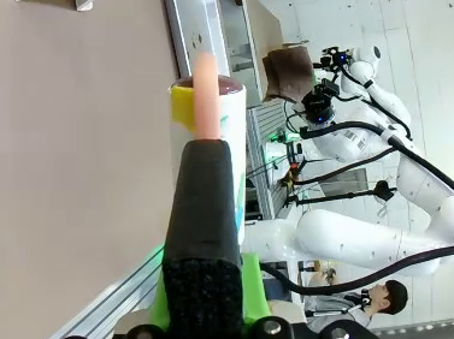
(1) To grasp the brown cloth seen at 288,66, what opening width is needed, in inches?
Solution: 4.5 in
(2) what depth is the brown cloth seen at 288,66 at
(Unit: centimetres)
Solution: 102.5 cm
